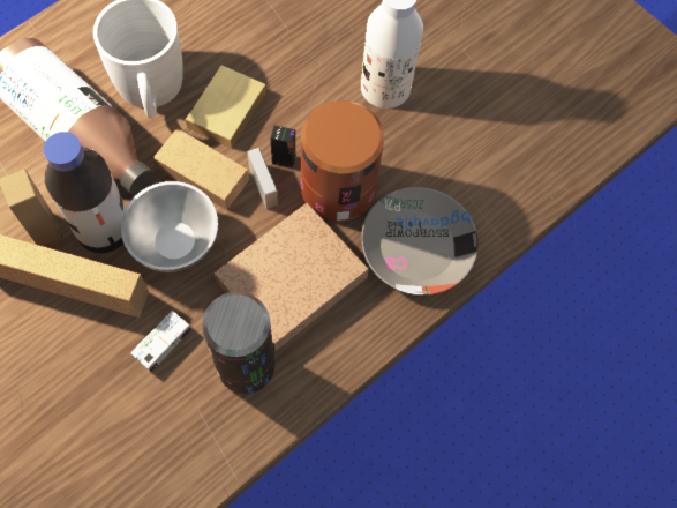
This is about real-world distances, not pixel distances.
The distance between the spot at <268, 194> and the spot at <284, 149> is 4.9 centimetres.
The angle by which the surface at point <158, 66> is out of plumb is 0 deg.
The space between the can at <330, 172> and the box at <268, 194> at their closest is 2.5 centimetres.
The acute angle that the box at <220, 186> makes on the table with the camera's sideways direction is 32 deg.
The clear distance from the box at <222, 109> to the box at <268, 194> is 2.8 centimetres.
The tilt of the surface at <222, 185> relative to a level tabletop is 0 deg.
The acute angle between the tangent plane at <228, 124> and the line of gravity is 90 deg.
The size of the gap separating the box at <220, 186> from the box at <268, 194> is 0.5 centimetres.
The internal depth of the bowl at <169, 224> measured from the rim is 3.7 centimetres.
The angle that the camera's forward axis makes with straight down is 22 deg.
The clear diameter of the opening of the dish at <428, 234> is 10.8 centimetres.
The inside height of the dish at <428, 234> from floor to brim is 1.5 centimetres.
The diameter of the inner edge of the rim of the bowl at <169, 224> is 8.5 centimetres.
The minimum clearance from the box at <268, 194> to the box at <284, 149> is 1.0 centimetres.
